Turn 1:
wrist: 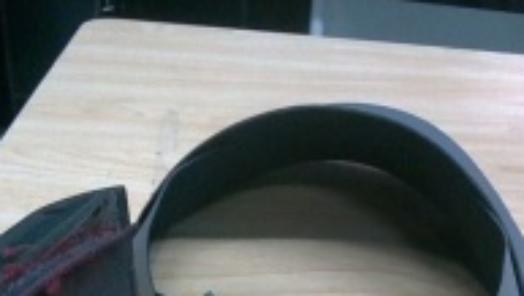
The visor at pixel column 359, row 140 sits 0.227 m from the camera.
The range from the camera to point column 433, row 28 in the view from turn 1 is 1.799 m.
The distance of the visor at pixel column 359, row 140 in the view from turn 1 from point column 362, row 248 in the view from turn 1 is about 0.054 m.
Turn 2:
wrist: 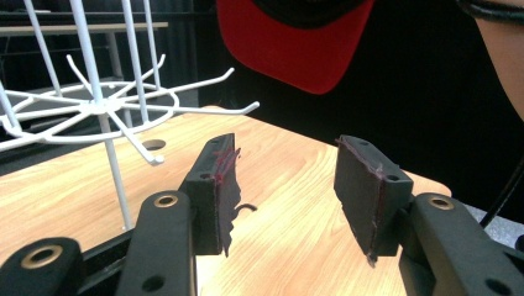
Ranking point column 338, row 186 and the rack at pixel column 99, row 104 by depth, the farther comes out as the rack at pixel column 99, row 104.
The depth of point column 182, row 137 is 0.582 m.
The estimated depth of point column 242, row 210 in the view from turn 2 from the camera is 0.395 m.
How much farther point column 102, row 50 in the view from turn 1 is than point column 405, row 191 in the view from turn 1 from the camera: 0.164 m.
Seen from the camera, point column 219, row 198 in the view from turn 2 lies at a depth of 0.076 m.
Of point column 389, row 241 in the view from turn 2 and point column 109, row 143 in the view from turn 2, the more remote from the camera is point column 109, row 143 in the view from turn 2.
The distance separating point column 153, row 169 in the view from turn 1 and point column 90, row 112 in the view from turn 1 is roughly 0.079 m.
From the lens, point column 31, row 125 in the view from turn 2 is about 1.814 m away.
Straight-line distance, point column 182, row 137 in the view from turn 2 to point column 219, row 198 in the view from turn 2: 0.532 m.
